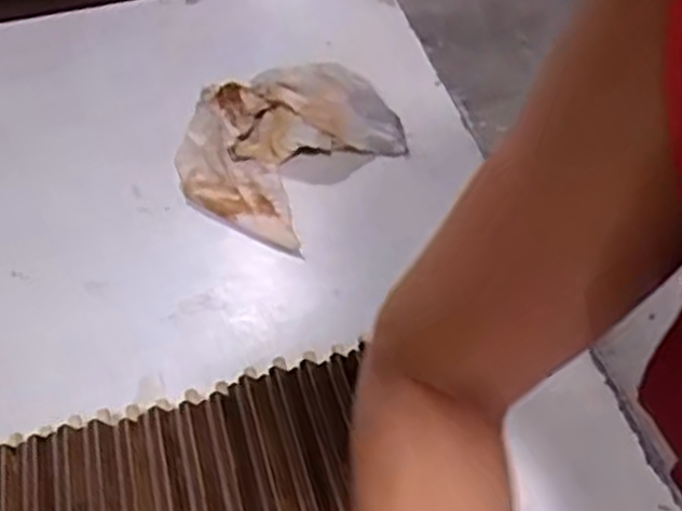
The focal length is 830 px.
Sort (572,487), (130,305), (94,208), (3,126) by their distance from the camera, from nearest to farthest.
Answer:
(572,487) < (130,305) < (3,126) < (94,208)

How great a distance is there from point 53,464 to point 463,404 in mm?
250

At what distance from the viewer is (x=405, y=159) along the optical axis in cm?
71.3

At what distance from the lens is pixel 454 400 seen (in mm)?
351

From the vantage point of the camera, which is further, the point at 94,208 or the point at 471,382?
the point at 94,208

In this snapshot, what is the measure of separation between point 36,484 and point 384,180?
1.205 feet

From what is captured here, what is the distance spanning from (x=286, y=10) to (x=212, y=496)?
715 mm

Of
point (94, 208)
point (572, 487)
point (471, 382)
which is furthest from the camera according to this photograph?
point (94, 208)

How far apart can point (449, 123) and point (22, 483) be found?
1.529 feet

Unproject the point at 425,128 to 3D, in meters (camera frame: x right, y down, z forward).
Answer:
(0.076, -0.113, 0.739)

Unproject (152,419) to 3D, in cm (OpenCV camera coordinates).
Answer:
(-11.0, 9.6, 48.3)

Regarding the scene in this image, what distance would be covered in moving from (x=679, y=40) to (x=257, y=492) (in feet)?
1.043

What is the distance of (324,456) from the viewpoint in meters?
0.463

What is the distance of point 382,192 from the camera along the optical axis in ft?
2.252

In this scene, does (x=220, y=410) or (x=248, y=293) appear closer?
(x=220, y=410)

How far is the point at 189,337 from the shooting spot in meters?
0.610

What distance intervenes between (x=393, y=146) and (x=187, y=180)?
17.9cm

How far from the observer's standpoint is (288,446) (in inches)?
18.40

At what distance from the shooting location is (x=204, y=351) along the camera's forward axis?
61.6 cm

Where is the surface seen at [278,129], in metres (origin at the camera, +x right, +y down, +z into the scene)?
(-0.053, -0.107, 0.707)

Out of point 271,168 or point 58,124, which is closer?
point 271,168

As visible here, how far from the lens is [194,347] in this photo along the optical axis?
613 mm

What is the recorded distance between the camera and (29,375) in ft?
1.941
